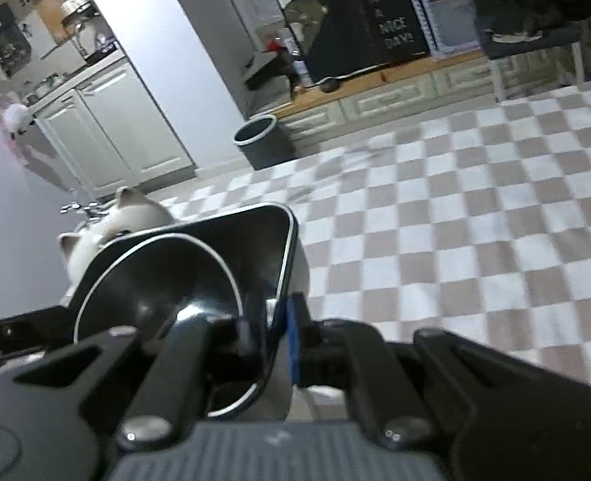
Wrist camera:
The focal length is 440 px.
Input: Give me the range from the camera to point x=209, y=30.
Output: The camera is 200 cm from point x=209, y=30.
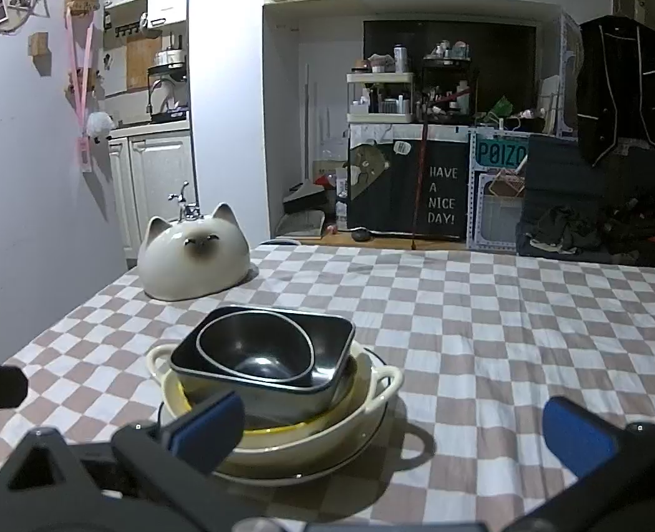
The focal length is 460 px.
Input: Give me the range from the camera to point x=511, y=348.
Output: The camera is 48 cm from point x=511, y=348.
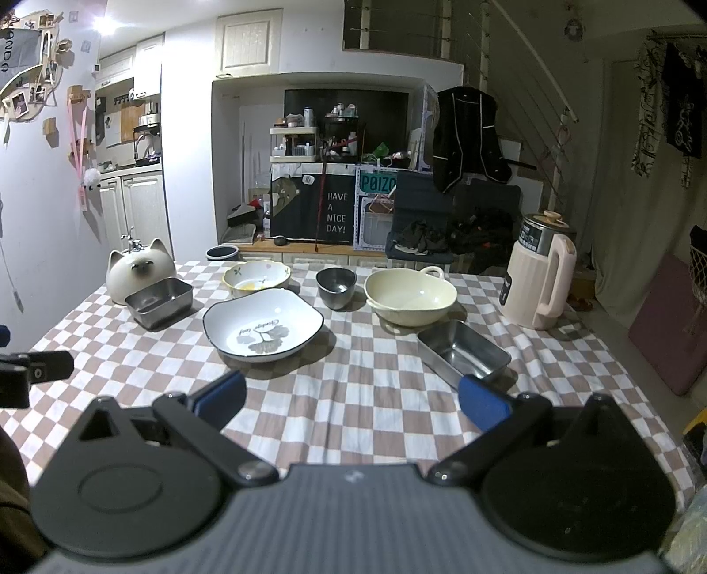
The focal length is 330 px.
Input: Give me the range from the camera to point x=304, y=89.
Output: The camera is 206 cm from point x=304, y=89.
